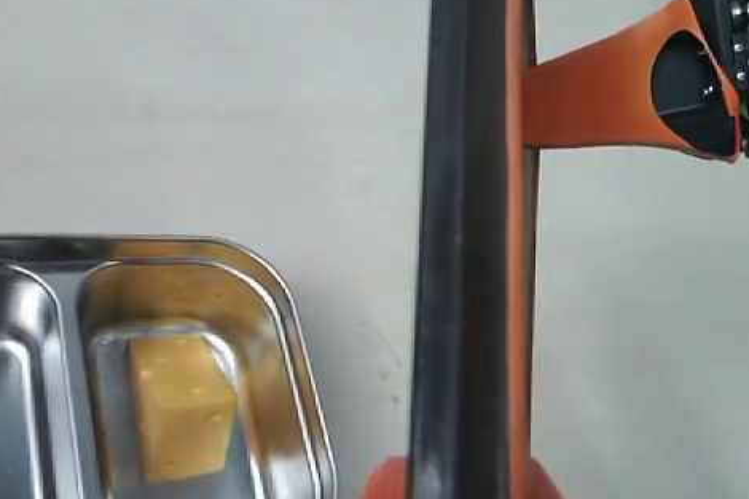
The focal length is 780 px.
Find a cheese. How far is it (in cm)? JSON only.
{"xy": [185, 408], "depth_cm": 32.3}
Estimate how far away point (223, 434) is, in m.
0.344
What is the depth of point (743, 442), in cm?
51.9
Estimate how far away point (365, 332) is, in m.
0.436
